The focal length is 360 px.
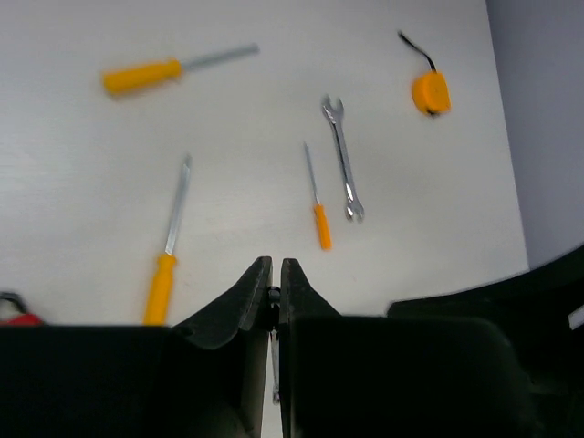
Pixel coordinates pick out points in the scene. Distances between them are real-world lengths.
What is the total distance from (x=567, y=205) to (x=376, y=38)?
449 millimetres

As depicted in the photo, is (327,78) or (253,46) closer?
(253,46)

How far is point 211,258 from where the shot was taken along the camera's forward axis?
329mm

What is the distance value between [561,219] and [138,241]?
27.13 inches

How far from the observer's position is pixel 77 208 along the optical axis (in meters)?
0.275

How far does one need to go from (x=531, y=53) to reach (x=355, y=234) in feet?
1.654

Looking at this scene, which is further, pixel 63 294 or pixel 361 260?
pixel 361 260

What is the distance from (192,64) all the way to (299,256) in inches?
8.47

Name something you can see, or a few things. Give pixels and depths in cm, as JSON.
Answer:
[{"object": "screwdrivers", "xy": [179, 67], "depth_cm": 31.2}, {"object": "wrench", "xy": [344, 157], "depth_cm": 41.7}, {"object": "tape measure", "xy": [429, 91], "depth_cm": 48.1}]

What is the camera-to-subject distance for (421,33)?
20.17 inches

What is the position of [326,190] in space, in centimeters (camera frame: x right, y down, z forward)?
(4.3, -3.9, 40.3)

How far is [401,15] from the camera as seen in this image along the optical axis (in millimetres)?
492

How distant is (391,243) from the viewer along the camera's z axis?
0.450 m

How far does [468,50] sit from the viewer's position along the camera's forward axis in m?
0.573

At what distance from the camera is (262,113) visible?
367 mm

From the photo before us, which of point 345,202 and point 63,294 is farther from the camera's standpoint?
point 345,202

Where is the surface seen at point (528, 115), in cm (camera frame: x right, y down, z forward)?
(43.3, -19.7, 63.5)

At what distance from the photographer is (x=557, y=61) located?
0.587 metres
